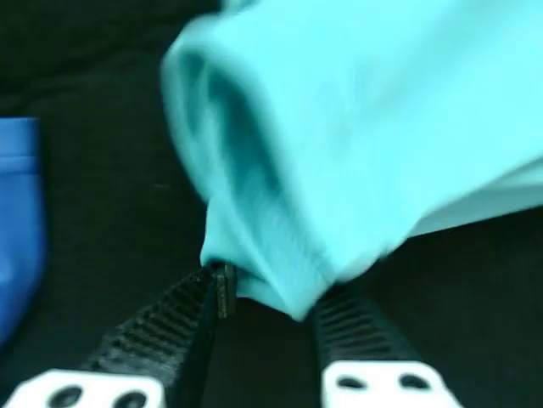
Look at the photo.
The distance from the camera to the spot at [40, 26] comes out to 141 millimeters.
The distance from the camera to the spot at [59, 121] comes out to 145 millimeters.
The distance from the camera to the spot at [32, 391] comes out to 69 millimeters.
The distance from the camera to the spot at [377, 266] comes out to 136 millimeters.
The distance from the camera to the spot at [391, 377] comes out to 75 millimeters.
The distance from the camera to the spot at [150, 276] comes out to 149 millimeters.
